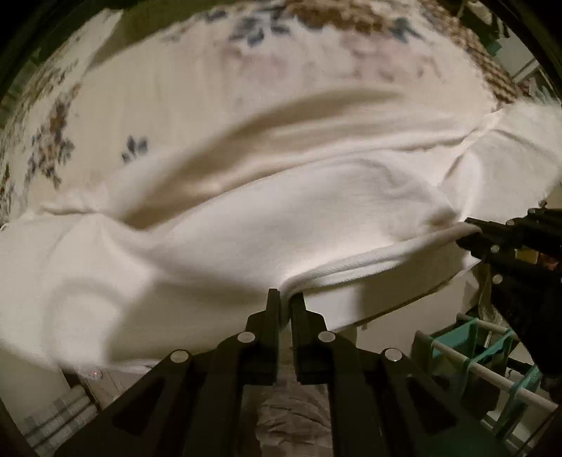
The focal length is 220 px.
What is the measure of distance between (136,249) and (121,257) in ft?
0.078

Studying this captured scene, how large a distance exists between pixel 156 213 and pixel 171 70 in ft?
0.590

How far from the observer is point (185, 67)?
176 millimetres

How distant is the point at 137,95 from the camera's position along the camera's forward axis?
0.176 metres

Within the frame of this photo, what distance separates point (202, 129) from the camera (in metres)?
0.181

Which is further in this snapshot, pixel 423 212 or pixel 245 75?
pixel 245 75

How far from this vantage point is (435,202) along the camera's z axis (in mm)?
141

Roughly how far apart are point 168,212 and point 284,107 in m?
0.148

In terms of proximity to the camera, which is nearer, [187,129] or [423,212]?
[423,212]

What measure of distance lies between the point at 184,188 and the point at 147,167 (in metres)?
0.050

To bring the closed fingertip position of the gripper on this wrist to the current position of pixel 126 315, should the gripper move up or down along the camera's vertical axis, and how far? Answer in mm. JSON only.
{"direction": "down", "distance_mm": 38}

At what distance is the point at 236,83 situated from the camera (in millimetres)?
177

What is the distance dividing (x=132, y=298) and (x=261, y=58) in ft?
0.893

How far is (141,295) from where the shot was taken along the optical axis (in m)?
0.154

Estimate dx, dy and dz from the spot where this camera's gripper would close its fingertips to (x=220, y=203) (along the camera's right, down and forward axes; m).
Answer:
(-0.043, -0.059, 0.016)

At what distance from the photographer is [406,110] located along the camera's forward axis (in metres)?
0.163

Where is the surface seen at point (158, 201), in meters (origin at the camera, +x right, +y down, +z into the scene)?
(-0.118, -0.034, 0.180)

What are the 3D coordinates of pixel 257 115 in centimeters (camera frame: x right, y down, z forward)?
(-2.3, -11.4, 17.9)

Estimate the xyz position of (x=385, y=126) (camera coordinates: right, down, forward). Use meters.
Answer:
(0.096, -0.103, 0.164)

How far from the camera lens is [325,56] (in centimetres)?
17.2

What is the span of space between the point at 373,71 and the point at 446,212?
0.171 meters

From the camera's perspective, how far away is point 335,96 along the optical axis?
173 millimetres

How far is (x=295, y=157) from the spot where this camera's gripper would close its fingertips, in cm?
10.5

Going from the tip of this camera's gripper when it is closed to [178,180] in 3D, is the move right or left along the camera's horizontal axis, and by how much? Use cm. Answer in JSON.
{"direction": "left", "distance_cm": 9.6}
